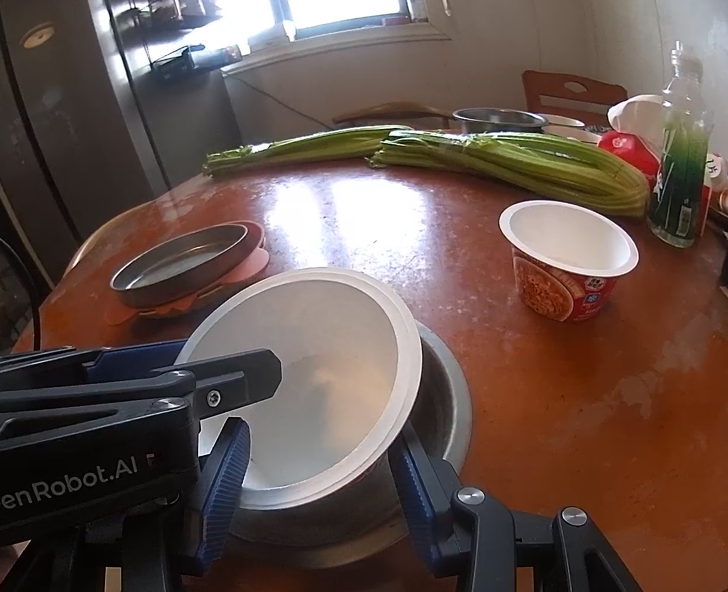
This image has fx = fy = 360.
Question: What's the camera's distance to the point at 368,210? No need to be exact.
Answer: Looks like 41 centimeters.

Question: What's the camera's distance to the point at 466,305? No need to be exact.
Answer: Looks like 26 centimeters.

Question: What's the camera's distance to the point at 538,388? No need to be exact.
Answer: Looks like 19 centimeters.

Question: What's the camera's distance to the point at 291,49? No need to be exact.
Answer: Looks like 117 centimeters.

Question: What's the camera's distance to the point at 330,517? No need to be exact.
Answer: Looks like 11 centimeters.

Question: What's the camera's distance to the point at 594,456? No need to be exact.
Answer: Looks like 15 centimeters.

